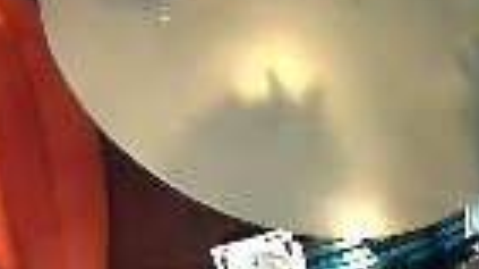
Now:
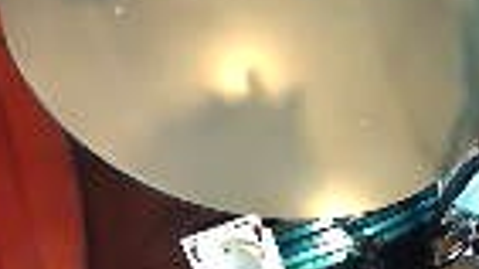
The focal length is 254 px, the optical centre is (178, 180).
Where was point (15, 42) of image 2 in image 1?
[55, 40]
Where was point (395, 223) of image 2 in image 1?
[422, 245]
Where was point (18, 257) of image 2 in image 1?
[43, 250]
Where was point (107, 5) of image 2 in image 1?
[151, 11]
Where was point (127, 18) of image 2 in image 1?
[170, 24]
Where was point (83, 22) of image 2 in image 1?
[127, 27]
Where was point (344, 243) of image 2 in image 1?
[370, 263]
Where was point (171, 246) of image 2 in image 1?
[193, 249]
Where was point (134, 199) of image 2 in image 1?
[159, 199]
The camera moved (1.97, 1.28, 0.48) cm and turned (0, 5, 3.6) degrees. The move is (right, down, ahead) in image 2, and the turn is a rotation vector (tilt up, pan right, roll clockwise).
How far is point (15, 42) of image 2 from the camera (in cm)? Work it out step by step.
In image 1: (55, 40)
Lens distortion: too large to triangulate
Depth ≈ 31.0 cm
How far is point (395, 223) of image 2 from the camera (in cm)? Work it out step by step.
In image 1: (422, 245)
Lens distortion: too large to triangulate
Depth ≈ 34.0 cm
